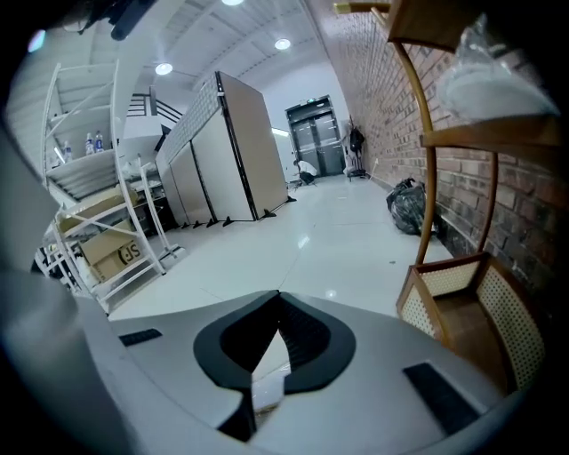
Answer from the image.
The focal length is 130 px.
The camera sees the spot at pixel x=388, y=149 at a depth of 1.166 metres.
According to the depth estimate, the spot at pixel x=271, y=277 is 0.601 metres from the camera.
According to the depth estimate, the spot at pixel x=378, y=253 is 0.553 metres from the camera.
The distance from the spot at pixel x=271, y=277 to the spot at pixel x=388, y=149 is 1.785 metres.
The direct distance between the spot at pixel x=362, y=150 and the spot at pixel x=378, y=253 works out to 3.045 metres.
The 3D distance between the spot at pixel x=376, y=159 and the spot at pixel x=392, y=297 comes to 2.247 metres.
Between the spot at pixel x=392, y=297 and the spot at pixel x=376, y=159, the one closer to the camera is the spot at pixel x=392, y=297.
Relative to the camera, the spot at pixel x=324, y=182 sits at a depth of 3.618 metres.
